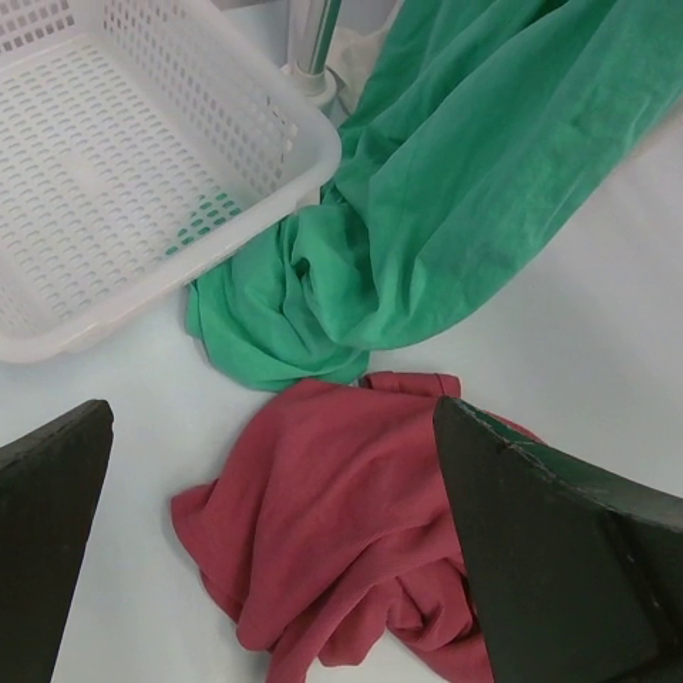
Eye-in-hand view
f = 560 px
Where's the white perforated basket @ [63, 157] relative to the claw, left or right? Tell me briefly.
Left for the white perforated basket @ [63, 157].

Which way to the green garment @ [503, 107] from the tool tip, left or right? Tell me briefly.
Right.

Would the gripper still be short of the white perforated basket @ [63, 157] after advancing 80 cm in the direction it points? (Y/N)
N

how far in front of the tool tip is the green garment @ [503, 107], along the approach
Tell me briefly.
About 18.5 cm, forward only.

